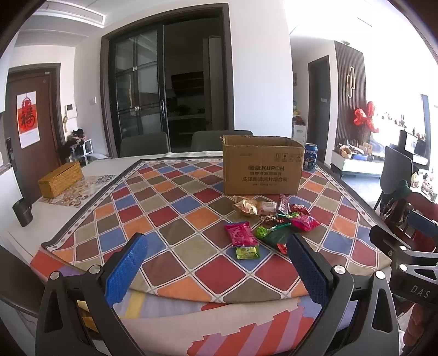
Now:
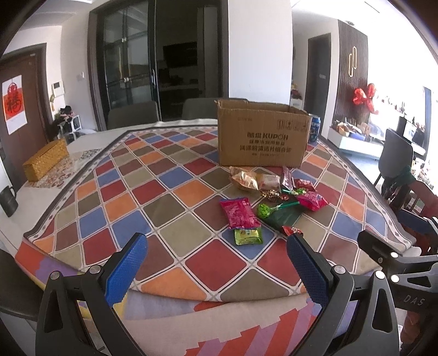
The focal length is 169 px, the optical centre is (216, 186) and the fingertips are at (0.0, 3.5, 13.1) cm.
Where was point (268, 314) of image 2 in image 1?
[263, 314]
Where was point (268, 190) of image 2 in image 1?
[266, 215]
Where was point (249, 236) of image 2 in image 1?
[248, 252]
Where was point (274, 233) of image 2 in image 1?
[269, 250]
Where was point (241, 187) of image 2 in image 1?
[243, 213]
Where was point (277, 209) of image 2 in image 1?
[273, 230]
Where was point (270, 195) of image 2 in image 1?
[267, 219]
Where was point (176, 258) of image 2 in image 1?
[187, 269]
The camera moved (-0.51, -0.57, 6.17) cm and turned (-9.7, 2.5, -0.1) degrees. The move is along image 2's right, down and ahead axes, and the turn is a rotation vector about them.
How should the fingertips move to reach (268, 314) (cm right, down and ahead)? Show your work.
Match in image 1: (263, 314)
Lens distortion: noticeable, but triangulation still works here
With the camera's turn undone = (263, 314) rotated by (9.7, -2.5, 0.1) degrees = (251, 273)
Parallax in y = 273 - 314 = -41 px
Pixels from centre = 273 - 186 = 87 px
Depth = (focal length * move down - pixels from centre * move ahead) / parallax = (169 * (-0.57) - 87 * 6.17) / (-41) = (-96.33 - 536.79) / (-41) = -633.12 / (-41) = 15.4 cm
Right of the camera ~ 6.2 cm
Down from the camera ~ 15.5 cm
From the fingertips = (right, down, depth) - fingertips = (6.2, 15.5, 15.4) - (0.0, 3.5, 13.1) = (6.2, 12.0, 2.3) cm
Would the fingertips close on that exact spot? no
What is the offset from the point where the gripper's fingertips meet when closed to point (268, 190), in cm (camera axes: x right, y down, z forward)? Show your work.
Match in image 1: (266, 215)
Lens distortion: too large to triangulate
Depth ~ 34.1 cm
Right of the camera ~ 10.8 cm
Down from the camera ~ 0.8 cm
From the fingertips = (right, down, depth) - fingertips = (10.8, 0.8, 34.1) - (0.0, 3.5, 13.1) = (10.8, -2.7, 21.0) cm
Would the fingertips close on that exact spot? no
